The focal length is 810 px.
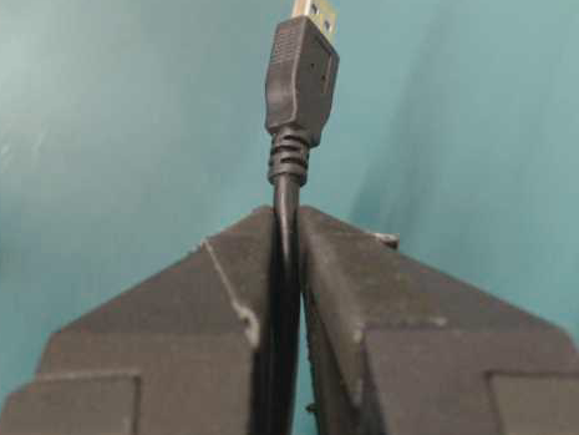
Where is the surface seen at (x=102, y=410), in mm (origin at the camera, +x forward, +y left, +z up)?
(68, 16, -16)

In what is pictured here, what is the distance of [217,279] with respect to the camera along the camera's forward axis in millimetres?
102

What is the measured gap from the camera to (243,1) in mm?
246

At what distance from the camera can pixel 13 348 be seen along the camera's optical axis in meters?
0.19

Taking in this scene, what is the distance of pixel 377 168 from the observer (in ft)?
0.74

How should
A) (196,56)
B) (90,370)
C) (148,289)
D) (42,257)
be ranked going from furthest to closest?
(196,56) → (42,257) → (148,289) → (90,370)

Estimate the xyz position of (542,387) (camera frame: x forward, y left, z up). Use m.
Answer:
(0.072, -0.022, -0.015)

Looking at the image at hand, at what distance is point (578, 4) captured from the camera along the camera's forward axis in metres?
0.26

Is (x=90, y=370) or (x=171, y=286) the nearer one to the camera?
(x=90, y=370)

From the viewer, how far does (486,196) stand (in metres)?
0.23

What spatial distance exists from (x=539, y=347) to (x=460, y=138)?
162 millimetres

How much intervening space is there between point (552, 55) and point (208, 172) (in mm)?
114

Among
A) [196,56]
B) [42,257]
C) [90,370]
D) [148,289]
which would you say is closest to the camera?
[90,370]

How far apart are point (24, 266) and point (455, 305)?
0.14 meters

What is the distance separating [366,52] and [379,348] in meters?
0.18

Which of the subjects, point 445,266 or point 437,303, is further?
point 445,266

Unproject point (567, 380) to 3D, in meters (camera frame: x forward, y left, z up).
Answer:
(0.073, -0.025, -0.014)

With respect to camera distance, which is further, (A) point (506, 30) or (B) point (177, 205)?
(A) point (506, 30)

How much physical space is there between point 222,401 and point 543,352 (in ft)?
0.10

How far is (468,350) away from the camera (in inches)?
3.06

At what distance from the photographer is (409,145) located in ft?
0.76

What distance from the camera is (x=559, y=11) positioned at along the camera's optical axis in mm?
260

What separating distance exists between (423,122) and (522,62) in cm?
4.0
